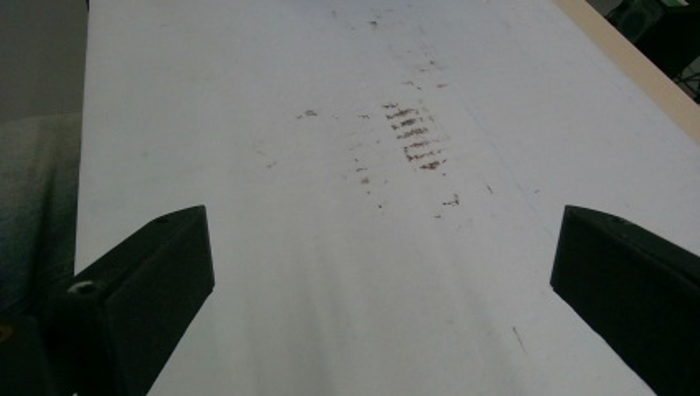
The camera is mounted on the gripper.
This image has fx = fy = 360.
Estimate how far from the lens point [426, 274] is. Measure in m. 0.229 m
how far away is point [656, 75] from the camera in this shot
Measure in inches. 15.1 in
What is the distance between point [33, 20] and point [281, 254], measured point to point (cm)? 159.9 cm
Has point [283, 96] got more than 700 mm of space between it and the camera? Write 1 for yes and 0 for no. 0
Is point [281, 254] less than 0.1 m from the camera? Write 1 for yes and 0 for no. 0
